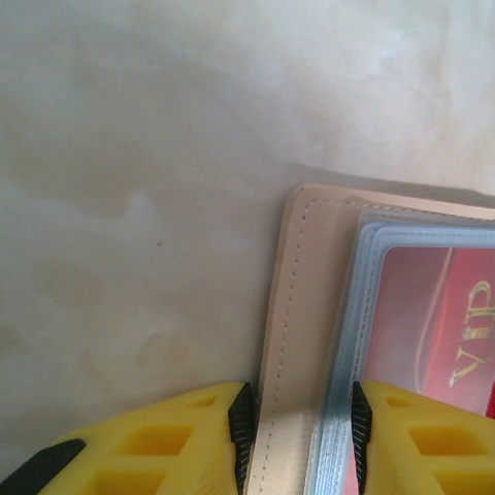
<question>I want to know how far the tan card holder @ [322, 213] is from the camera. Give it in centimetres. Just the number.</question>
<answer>8.5</answer>
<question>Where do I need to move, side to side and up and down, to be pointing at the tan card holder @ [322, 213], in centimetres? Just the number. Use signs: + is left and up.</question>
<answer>-0.4, 4.2</answer>
